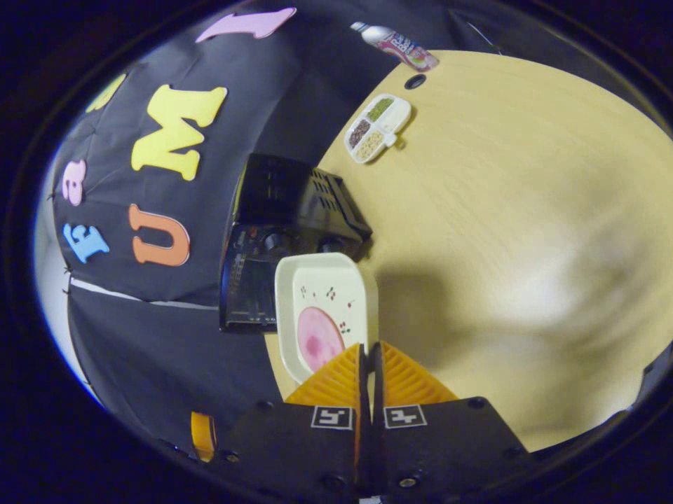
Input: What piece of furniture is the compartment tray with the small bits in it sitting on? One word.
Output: table
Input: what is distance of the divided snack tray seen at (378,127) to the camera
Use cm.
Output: About 32.1 centimeters.
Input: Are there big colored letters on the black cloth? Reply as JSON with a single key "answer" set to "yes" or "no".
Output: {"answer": "yes"}
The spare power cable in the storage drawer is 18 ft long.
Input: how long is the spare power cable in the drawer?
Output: 18 ft
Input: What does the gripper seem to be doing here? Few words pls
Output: handling a white container
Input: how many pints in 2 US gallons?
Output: 16 pints
